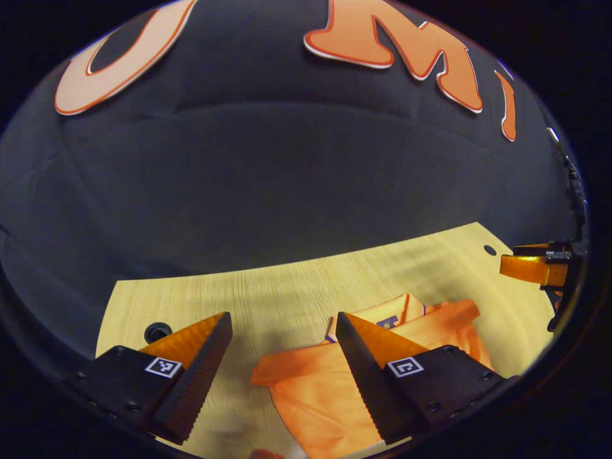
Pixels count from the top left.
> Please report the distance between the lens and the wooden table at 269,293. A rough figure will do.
14 in
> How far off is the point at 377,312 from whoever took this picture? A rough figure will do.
12 in
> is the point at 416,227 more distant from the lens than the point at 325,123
Yes
